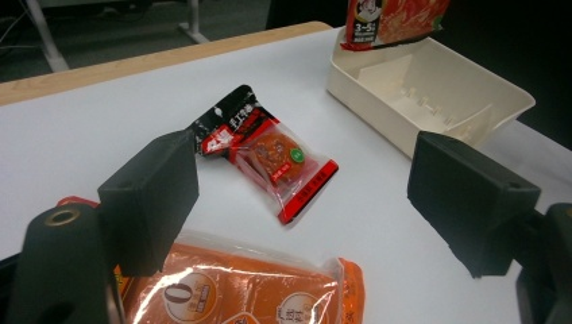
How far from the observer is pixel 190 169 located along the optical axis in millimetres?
94

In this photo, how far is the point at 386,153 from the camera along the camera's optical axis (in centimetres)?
37.8

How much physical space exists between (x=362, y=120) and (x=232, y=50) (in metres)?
0.263

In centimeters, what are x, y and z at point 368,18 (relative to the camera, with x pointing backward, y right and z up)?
(-36.7, 10.4, 18.1)

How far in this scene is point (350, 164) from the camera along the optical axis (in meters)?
0.353

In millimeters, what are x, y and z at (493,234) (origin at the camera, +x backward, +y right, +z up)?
(-73, 52, -18)

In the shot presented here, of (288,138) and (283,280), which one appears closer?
(283,280)

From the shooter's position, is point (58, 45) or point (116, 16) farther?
point (116, 16)

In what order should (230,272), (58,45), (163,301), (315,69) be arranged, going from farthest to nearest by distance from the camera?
(58,45) → (315,69) → (230,272) → (163,301)

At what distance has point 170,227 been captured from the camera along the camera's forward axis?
3.18 inches

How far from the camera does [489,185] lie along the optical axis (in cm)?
7.2

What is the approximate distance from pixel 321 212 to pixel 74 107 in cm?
30.3

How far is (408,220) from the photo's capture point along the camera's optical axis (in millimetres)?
310

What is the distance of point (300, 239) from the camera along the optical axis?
0.886 ft

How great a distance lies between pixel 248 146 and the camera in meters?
0.309

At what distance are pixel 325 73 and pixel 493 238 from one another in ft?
1.489

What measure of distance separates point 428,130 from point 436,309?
26.0 cm

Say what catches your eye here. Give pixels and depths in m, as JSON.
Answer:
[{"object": "tray", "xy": [503, 101], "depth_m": 0.378}, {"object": "orange packet", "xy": [258, 289], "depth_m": 0.217}]
